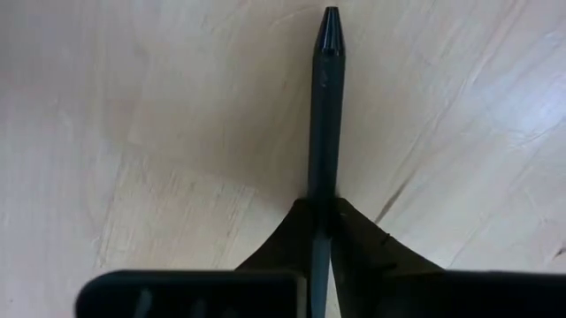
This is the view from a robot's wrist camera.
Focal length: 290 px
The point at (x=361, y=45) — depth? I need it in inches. Maybe 3.4 inches.
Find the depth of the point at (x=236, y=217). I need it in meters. 0.107 meters, roughly.
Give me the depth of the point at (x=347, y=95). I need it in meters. The camera is 0.093 meters from the point at (x=347, y=95).
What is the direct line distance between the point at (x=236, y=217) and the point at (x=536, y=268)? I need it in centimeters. It's about 13.7 centimeters.
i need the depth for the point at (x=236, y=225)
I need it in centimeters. Approximately 10.8 centimeters.
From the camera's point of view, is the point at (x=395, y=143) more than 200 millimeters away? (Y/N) N
